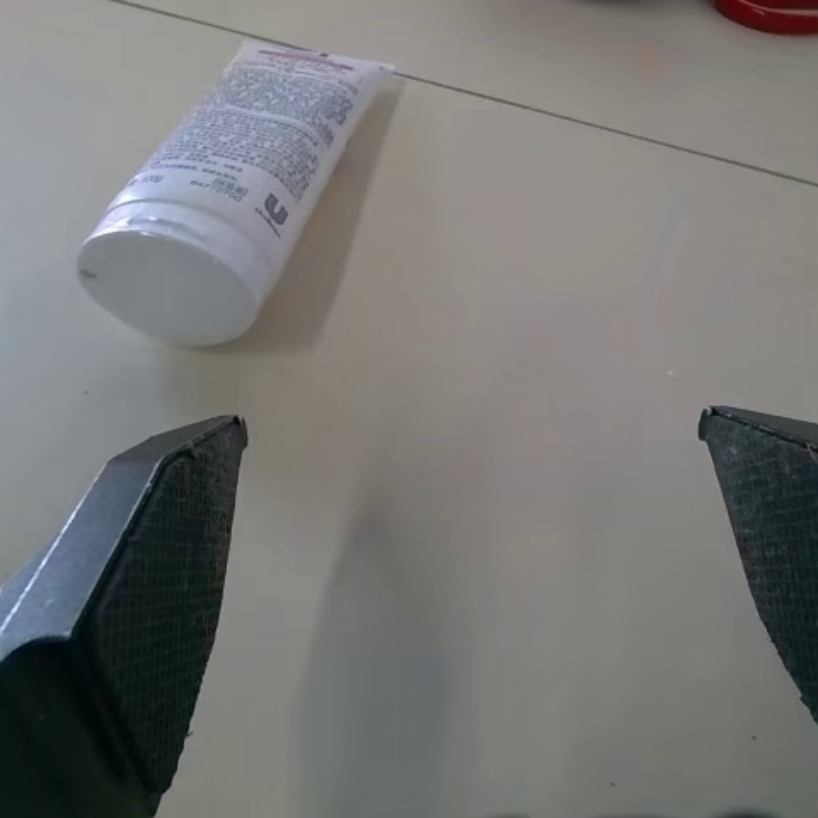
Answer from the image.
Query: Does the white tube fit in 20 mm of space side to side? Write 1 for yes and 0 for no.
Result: 0
